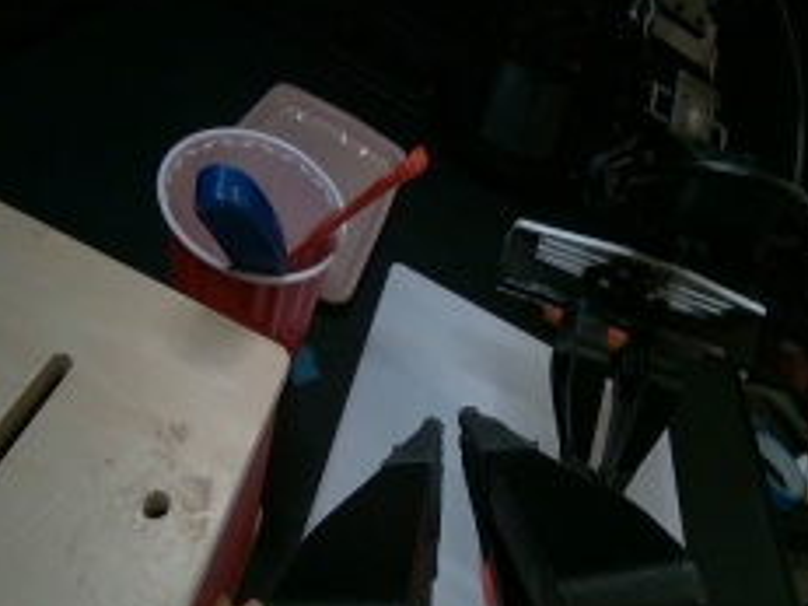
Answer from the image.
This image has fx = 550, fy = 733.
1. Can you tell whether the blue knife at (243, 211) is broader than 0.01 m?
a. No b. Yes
b. Yes
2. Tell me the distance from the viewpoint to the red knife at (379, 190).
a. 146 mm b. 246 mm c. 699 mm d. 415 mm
b. 246 mm
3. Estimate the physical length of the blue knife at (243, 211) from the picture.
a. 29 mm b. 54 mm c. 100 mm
b. 54 mm
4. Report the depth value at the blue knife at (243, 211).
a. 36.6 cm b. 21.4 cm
b. 21.4 cm
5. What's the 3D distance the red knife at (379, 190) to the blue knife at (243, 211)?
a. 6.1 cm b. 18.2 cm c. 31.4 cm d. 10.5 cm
a. 6.1 cm
